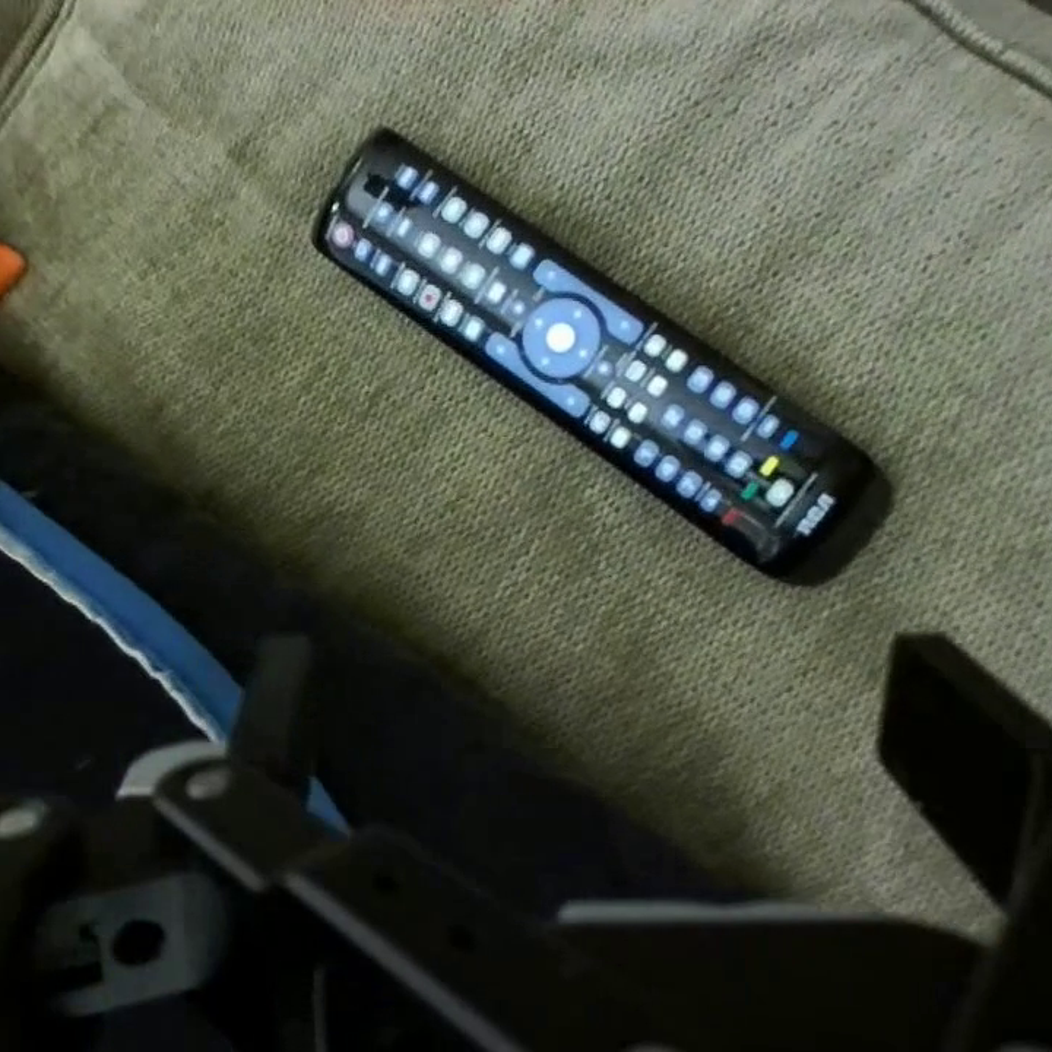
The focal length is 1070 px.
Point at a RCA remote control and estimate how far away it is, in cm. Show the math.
Location: (602, 355)
Endpoints: (337, 185), (833, 526)
Size in the image = √((833 - 337)² + (526 - 185)²) = 602 px
Actual size ≈ 19.1 cm
Depth = focal length · actual size / size in the image = 1070 · 19.1 / 602 = 33.9 cm
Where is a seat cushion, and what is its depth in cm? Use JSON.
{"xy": [994, 291], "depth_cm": 32.0}
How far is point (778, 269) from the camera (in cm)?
33.7
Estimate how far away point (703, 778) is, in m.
0.344
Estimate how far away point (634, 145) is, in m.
0.349
